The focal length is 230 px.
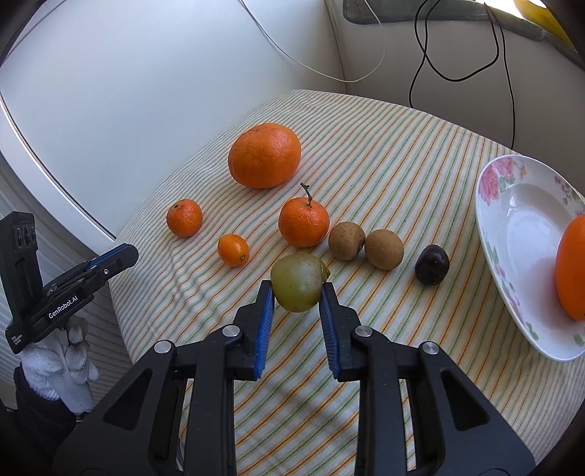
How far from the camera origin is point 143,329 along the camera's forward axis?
0.162m

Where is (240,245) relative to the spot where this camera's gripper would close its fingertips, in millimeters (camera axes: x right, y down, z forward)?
(-41, -26, 38)

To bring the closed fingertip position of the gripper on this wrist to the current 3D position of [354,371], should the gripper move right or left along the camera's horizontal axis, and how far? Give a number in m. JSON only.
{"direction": "right", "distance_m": 0.019}

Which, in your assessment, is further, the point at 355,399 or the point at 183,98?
the point at 183,98

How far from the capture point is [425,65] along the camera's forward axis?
29.0 cm

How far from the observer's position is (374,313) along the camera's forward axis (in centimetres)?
12.5

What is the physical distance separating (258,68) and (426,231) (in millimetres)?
376

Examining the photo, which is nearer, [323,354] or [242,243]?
[323,354]

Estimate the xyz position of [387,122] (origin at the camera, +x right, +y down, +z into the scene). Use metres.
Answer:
(0.115, -0.134, 0.236)

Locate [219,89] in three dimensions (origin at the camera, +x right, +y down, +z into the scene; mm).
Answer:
(-121, -233, 301)

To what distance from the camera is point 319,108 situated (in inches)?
11.75

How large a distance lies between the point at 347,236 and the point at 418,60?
42.5cm

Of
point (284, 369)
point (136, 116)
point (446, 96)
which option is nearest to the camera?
point (284, 369)

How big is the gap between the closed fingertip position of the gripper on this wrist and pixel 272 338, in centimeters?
3.6

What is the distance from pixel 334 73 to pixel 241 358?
57.4 cm

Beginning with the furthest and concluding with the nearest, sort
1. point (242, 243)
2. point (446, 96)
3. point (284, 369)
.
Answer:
point (446, 96), point (242, 243), point (284, 369)

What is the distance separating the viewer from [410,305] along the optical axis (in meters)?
0.121

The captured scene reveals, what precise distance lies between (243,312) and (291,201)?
0.093 meters

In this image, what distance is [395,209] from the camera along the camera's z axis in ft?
0.546

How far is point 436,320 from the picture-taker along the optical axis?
11.0 centimetres

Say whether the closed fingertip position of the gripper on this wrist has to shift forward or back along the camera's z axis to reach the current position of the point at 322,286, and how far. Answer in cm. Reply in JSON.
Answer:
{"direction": "back", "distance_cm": 1.9}

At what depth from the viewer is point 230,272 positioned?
0.571 ft

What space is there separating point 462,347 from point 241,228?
0.642ft

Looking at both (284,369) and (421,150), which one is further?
(421,150)

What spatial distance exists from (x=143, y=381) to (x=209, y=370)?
23 mm

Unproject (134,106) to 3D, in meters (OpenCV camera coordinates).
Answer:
(-0.225, -0.176, 0.222)

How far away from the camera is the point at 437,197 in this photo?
160 mm
